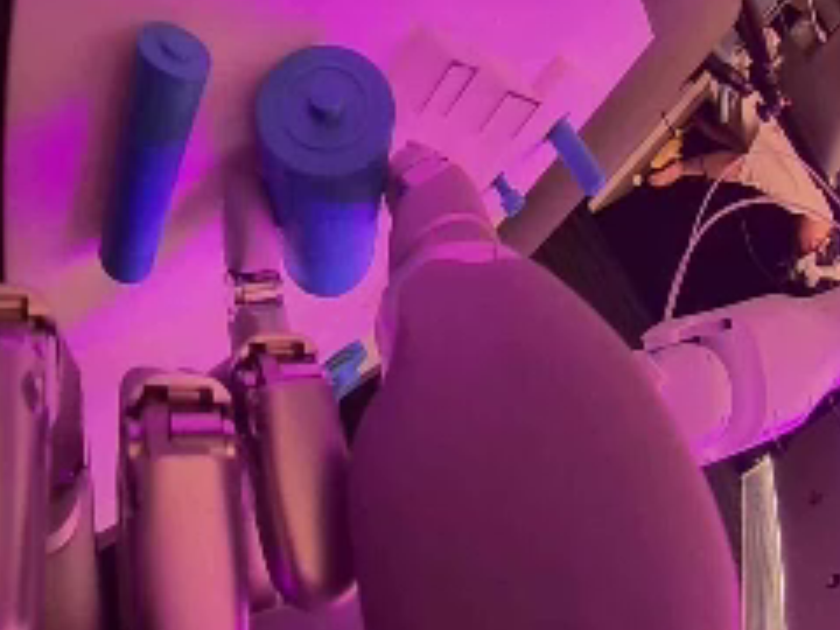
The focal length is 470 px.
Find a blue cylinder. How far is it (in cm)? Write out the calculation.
Pixel: (152, 152)
Opposite edges: (129, 285), (178, 27)
Apparent span = √((178 - 129)² + (285 - 27)²) = 263 px
True span ≈ 4.9 cm
Depth = focal length · true span / apparent span = 470 · 4.9 / 263 = 8.8 cm
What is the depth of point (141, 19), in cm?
7.5
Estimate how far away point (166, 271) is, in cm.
13.9
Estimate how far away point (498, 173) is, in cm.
26.5
